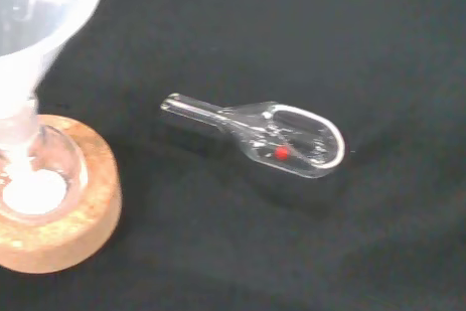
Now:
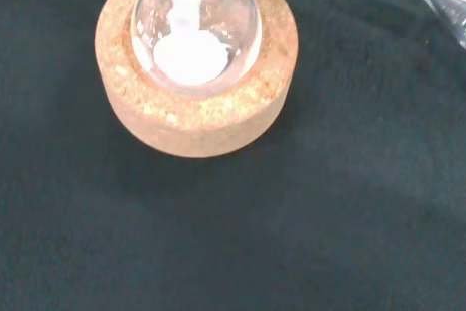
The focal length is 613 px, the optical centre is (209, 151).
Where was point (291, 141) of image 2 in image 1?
[124, 248]
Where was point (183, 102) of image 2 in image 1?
[26, 229]
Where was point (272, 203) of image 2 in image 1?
[110, 301]
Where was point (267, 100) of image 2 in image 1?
[92, 219]
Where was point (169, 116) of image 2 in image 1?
[15, 242]
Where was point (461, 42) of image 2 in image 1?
[250, 156]
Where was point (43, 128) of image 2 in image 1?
out of view
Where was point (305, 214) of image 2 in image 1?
[138, 306]
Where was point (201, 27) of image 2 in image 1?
[33, 171]
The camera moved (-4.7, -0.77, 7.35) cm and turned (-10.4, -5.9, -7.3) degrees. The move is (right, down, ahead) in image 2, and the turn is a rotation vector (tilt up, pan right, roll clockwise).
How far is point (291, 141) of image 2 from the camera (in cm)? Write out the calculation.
Same point in image 1: (124, 248)
Lens distortion: small
With the camera's turn undone = (124, 248) rotated by (10.4, 5.9, 7.3) degrees = (184, 128)
Disparity in x = 184 - 291 = -107 px
Pixels from centre = 184 - 209 = -25 px
Depth = (focal length * move right - pixels from centre * move ahead) / disparity = (613 * (-4.7) - (-25) * 7.35) / (-107) = (-2881.1 - (-183.75)) / (-107) = -2697.35 / (-107) = 25.2 cm
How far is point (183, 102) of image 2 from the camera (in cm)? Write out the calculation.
Same point in image 1: (26, 229)
Lens distortion: small
With the camera's turn undone = (26, 229) rotated by (10.4, 5.9, 7.3) degrees = (92, 98)
Disparity in x = 92 - 183 = -91 px
Pixels from centre = 92 - 209 = -117 px
Depth = (focal length * move right - pixels from centre * move ahead) / disparity = (613 * (-4.7) - (-117) * 7.35) / (-91) = (-2881.1 - (-859.95)) / (-91) = -2021.15 / (-91) = 22.2 cm
